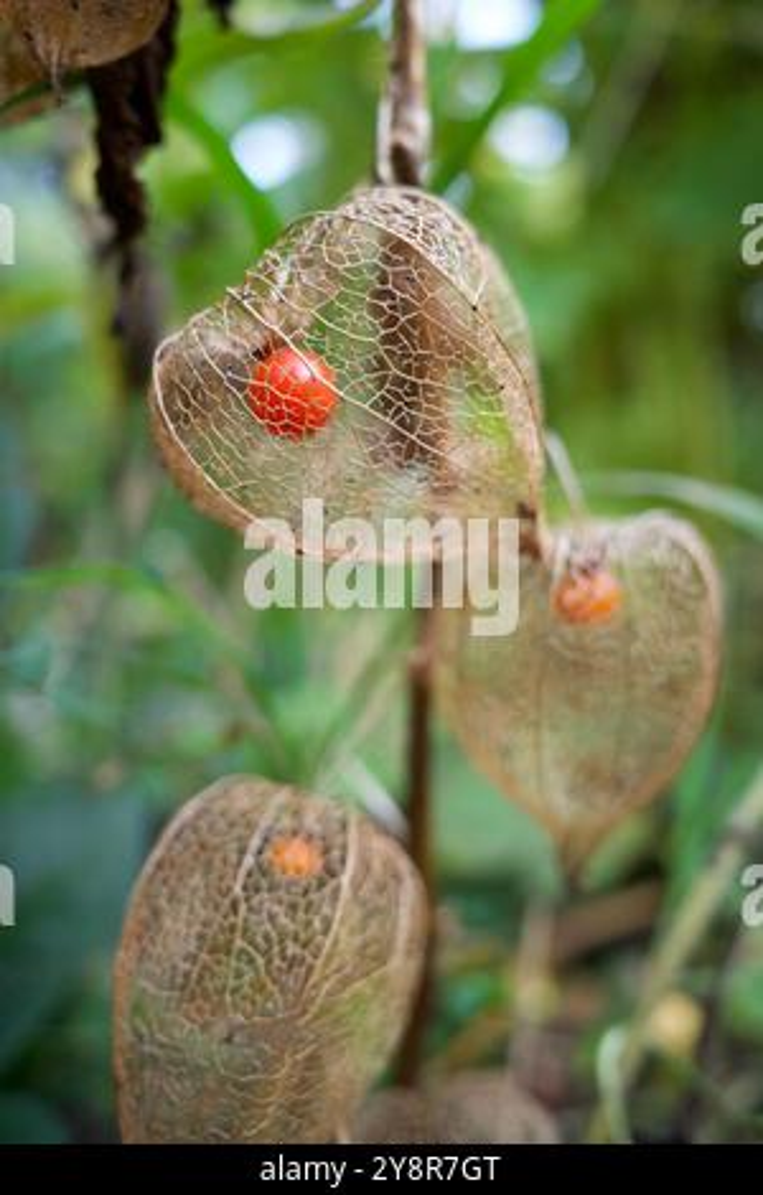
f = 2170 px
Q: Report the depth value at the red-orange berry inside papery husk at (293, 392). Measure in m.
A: ~0.27 m.
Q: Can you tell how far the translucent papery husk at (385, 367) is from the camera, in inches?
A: ~11 in.
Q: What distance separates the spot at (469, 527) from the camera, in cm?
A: ~29 cm.
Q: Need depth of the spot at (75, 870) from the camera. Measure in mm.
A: ~407 mm.
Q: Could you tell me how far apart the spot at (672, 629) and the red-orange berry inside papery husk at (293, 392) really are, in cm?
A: ~8 cm.
